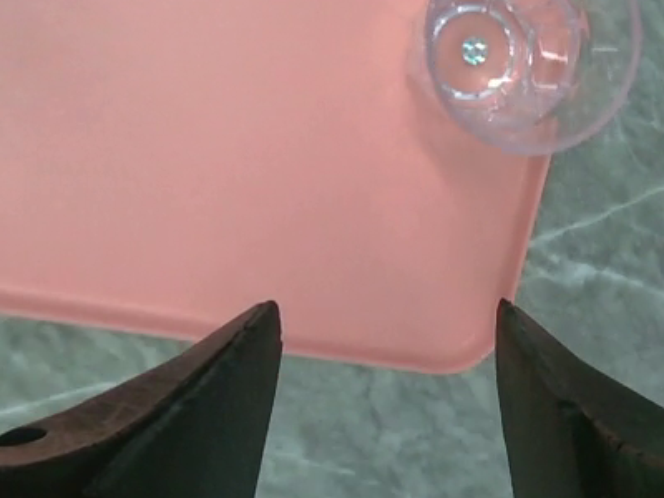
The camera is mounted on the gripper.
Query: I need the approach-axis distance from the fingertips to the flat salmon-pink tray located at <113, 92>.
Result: 159 mm.
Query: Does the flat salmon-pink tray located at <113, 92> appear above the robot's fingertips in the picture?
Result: Yes.
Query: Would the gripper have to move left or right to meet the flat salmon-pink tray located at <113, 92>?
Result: Left.
